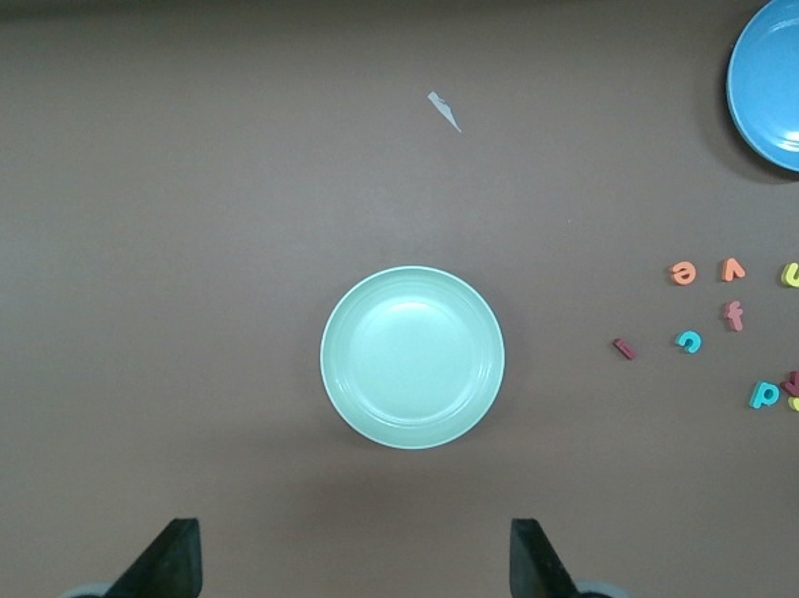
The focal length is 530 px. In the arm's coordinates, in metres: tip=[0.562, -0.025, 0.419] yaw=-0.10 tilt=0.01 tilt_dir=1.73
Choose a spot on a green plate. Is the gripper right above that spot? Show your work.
Green plate: pixel (414, 358)
Where the gripper would land: (381, 357)
Offset right in the picture ≈ 0.036 m
Offset up in the picture ≈ -0.002 m
Picture right, in the arm's axes = (cos(yaw), sin(yaw)) = (cos(-0.10), sin(-0.10)) = (0.995, -0.100)
Picture up, in the arm's axes = (-sin(yaw), cos(yaw)) = (0.100, 0.995)
Move = offset right × picture right + offset up × picture up = 0.036 × (0.995, -0.100) + (-0.002) × (0.100, 0.995) = (0.036, -0.006) m
New position = tip + move = (0.562, -0.025) + (0.036, -0.006) = (0.598, -0.031) m
Distance to move = √(0.036² + (-0.006)²) = 0.036 m
Lined up (within 0.02 m)? 0.036 ≥ 0.02, so no
